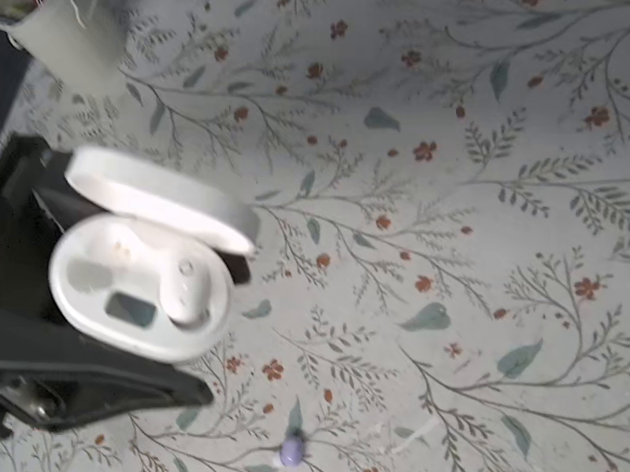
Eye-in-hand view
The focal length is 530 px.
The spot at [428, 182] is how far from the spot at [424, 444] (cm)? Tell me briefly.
~18.4 centimetres
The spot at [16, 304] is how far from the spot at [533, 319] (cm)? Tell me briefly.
~33.8 centimetres
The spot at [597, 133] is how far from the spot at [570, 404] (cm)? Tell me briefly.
~17.5 centimetres
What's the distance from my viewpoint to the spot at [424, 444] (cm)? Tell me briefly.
Roughly 38.7 centimetres.
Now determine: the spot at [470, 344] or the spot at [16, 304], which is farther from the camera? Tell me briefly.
Looks like the spot at [470, 344].
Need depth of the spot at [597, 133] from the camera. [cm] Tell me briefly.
Close to 43.2 centimetres.
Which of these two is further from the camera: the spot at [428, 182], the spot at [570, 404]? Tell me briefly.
The spot at [428, 182], by depth.
